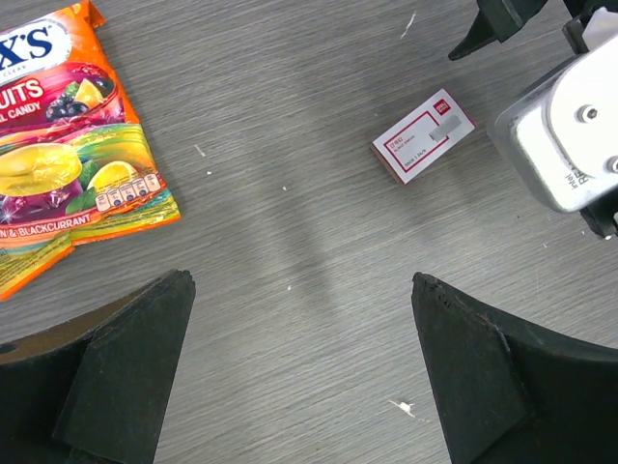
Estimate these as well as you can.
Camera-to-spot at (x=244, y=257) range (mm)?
277

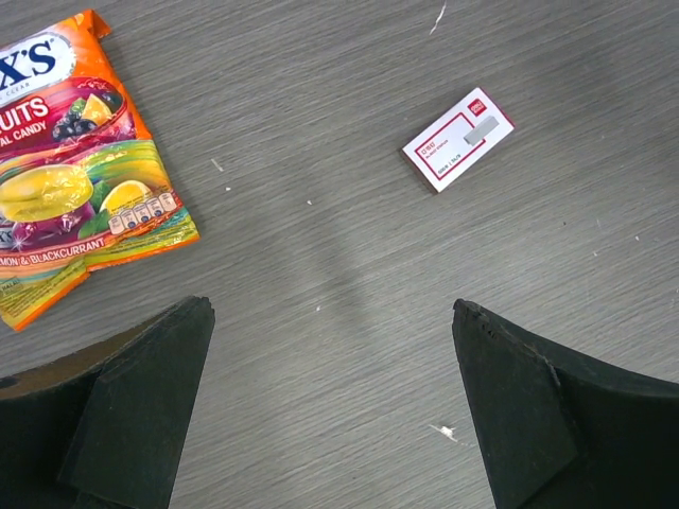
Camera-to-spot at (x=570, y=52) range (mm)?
300

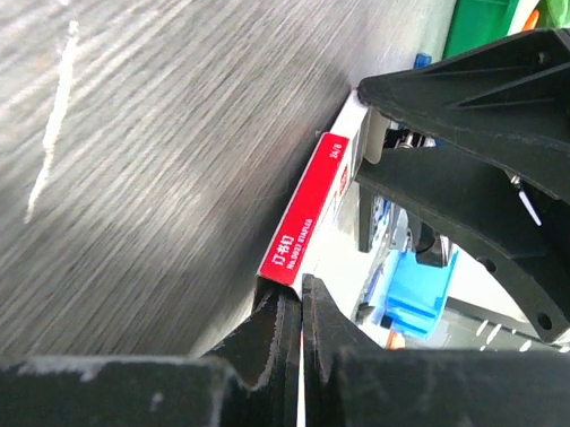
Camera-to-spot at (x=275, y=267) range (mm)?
126

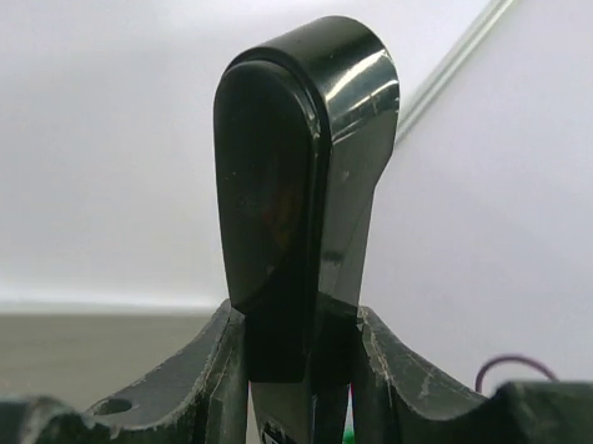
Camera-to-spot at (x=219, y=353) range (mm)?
100

